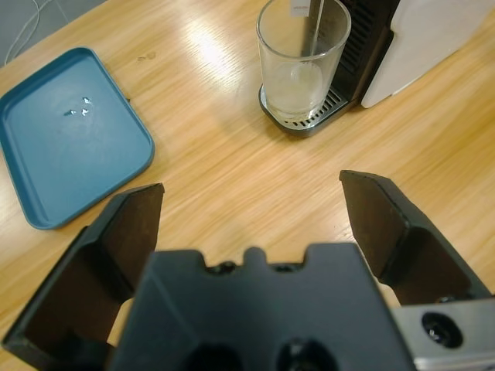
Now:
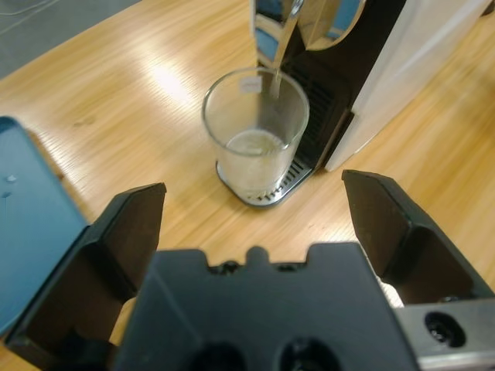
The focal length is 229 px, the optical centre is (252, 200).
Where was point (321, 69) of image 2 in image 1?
out of view
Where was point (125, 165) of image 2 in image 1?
[181, 93]
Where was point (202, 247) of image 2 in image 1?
[240, 165]
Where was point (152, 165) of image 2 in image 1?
[203, 95]
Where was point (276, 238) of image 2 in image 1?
[306, 164]
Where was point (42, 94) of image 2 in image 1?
[113, 31]
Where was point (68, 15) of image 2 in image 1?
out of view
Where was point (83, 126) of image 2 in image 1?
[146, 59]
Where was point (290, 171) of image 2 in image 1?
[326, 101]
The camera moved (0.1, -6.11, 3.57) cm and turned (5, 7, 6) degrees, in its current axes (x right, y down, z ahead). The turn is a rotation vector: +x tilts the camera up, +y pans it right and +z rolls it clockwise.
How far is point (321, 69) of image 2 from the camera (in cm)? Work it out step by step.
Match in image 1: out of view, so can't triangulate
Depth ≈ 14.2 cm
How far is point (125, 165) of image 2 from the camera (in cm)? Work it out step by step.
Match in image 1: (181, 93)
Lens distortion: small
Without the rotation = (181, 93) rotated by (-5, -7, -6) degrees = (142, 121)
Disparity in y = 121 − 165 = -44 px
Pixels from centre = 121 − 200 = -79 px
Depth = (focal length × move down − pixels from centre × move ahead) / disparity = (229 × (-6.11) − (-79) × 3.57) / (-44) = (-1399.19 − (-282.03)) / (-44) = -1117.16 / (-44) = 25.4 cm
